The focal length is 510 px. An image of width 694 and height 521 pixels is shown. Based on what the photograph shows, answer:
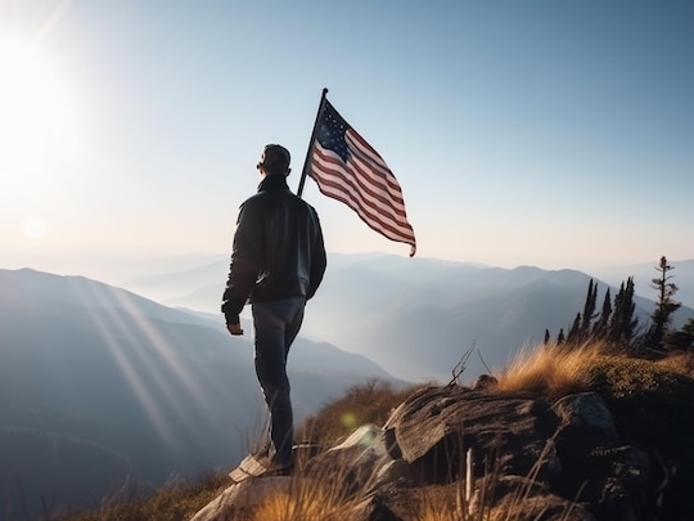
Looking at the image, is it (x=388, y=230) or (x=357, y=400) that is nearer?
(x=388, y=230)

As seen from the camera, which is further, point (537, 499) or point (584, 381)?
point (584, 381)

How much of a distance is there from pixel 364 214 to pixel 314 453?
12.6ft

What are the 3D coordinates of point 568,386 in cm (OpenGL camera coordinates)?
(263, -149, -594)

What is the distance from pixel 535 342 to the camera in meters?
8.13

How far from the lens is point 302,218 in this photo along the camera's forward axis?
220 inches

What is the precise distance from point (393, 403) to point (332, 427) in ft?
8.01

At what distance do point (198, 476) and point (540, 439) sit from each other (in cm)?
626

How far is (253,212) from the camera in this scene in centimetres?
523

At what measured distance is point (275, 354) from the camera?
204 inches

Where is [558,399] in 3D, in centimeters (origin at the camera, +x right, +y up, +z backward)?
(239, -157, -567)

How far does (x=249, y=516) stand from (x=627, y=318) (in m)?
18.0

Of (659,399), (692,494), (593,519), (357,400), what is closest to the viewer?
(593,519)

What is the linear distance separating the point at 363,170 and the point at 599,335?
7.08 metres

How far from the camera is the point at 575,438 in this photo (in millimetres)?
4721

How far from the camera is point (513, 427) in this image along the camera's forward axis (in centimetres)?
494

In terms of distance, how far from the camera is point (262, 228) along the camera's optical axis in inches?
207

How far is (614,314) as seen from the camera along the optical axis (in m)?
18.2

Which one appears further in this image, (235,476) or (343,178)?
(343,178)

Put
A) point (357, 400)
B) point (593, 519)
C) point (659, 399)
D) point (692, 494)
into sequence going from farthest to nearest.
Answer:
point (357, 400) > point (659, 399) > point (692, 494) > point (593, 519)

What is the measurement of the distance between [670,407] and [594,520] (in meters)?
2.91

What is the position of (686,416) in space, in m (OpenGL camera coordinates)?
(3.64, -1.67, -5.33)

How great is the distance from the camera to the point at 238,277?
5104 mm
